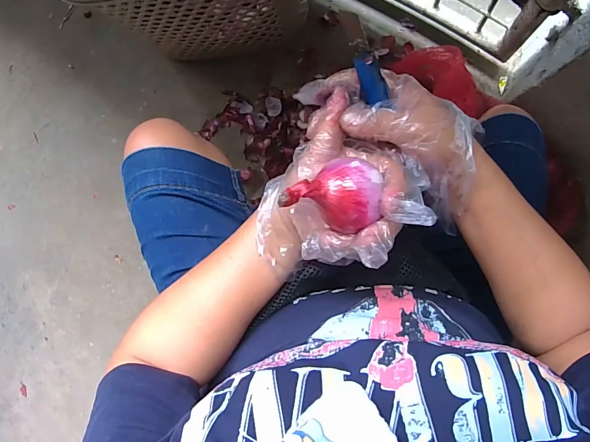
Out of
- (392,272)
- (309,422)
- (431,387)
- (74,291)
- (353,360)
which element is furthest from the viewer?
(74,291)

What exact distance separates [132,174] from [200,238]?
0.11 metres

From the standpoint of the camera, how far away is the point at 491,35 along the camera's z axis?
701 mm

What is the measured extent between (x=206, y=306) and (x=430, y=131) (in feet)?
0.70

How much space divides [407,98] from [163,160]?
11.08 inches

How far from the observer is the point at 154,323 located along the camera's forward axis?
12.11 inches

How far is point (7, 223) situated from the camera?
943 millimetres

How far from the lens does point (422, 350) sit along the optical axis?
238 millimetres

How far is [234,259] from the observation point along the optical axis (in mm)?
320

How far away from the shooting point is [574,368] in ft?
0.77

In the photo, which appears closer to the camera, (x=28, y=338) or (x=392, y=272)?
(x=392, y=272)

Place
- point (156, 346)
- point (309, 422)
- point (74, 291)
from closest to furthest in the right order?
1. point (309, 422)
2. point (156, 346)
3. point (74, 291)

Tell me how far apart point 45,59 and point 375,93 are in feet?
3.54

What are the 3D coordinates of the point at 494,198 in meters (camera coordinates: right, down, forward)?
(0.152, -0.014, 0.279)

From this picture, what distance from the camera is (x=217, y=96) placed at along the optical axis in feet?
2.77

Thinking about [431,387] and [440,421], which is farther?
[431,387]

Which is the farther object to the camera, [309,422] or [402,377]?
[402,377]

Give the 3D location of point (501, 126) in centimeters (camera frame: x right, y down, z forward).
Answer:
(26.3, -11.3, 45.2)

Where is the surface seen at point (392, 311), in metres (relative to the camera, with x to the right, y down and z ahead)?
(0.075, 0.071, 0.301)

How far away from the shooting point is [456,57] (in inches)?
24.87

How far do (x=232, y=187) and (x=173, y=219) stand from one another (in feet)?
0.28

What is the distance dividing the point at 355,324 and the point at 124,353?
18.9 cm

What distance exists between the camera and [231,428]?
201 mm
